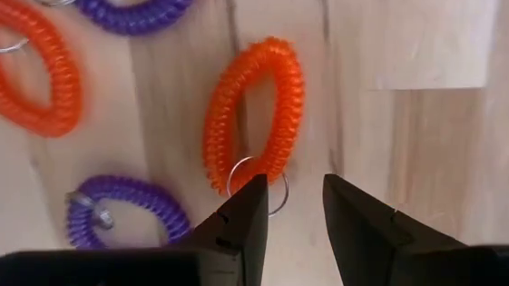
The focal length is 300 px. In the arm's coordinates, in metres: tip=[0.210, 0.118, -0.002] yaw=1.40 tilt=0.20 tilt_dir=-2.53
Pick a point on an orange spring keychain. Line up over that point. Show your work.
Orange spring keychain: pixel (1, 10)
Spot straight below the gripper: (300, 173)
Error right in the picture ≈ -0.110 m
Error up in the picture ≈ 0.063 m
Picture right, in the arm's axes = (cos(yaw), sin(yaw)) = (cos(1.40), sin(1.40)) = (0.170, 0.985)
Picture up, in the arm's axes = (-sin(yaw), cos(yaw)) = (-0.985, 0.170)
Move = error right · picture right + error up · picture up = -0.110 · (0.170, 0.985) + 0.063 · (-0.985, 0.170) = (-0.081, -0.098) m
Target = tip + move = (0.210, 0.118) + (-0.081, -0.098) = (0.129, 0.020) m
Distance to move = √((-0.081)² + (-0.098)²) = 0.127 m
Already lined up (within 0.02 m)? 0.127 ≥ 0.02, so no
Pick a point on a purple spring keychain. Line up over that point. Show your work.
Purple spring keychain: pixel (104, 187)
Spot straight below the gripper: (300, 173)
Error right in the picture ≈ -0.084 m
Error up in the picture ≈ -0.008 m
Picture right, in the arm's axes = (cos(yaw), sin(yaw)) = (cos(1.40), sin(1.40)) = (0.170, 0.985)
Picture up, in the arm's axes = (-sin(yaw), cos(yaw)) = (-0.985, 0.170)
Move = error right · picture right + error up · picture up = -0.084 · (0.170, 0.985) + (-0.008) · (-0.985, 0.170) = (-0.006, -0.084) m
Target = tip + move = (0.210, 0.118) + (-0.006, -0.084) = (0.204, 0.034) m
Distance to move = √((-0.006)² + (-0.084)²) = 0.084 m
Already lined up (within 0.02 m)? 0.084 ≥ 0.02, so no
